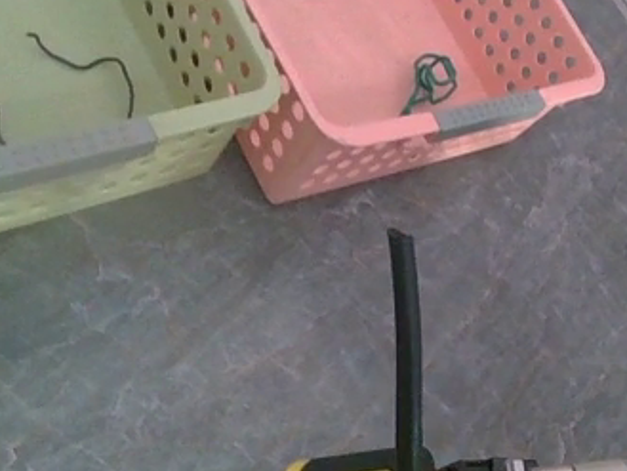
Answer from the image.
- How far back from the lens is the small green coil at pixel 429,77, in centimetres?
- 47 cm
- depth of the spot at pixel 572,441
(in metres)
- 0.41 m
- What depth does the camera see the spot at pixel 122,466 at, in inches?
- 12 in
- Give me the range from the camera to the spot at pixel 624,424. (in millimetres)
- 427 mm
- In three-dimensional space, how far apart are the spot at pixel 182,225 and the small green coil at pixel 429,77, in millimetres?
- 190 mm
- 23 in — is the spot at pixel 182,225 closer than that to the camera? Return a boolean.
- true
